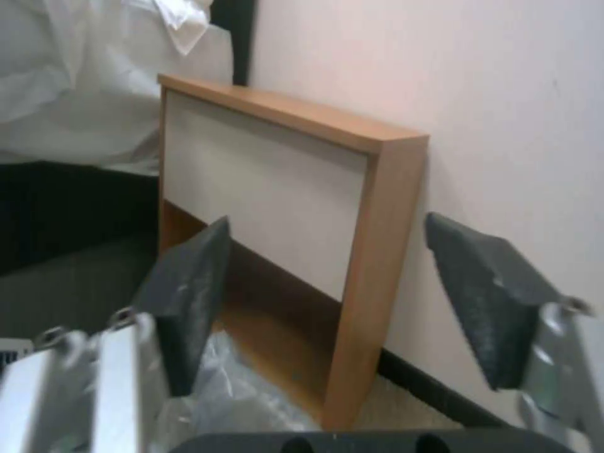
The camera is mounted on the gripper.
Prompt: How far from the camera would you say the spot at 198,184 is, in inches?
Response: 20.0 inches.

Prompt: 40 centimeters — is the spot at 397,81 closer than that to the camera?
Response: No.

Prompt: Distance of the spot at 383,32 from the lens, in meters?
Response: 0.615 meters.

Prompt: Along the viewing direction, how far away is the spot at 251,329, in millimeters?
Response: 699 millimeters.

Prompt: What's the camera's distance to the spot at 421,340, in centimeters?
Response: 67.7 centimeters.

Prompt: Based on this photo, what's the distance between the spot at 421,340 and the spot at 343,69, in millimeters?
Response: 484 millimeters.

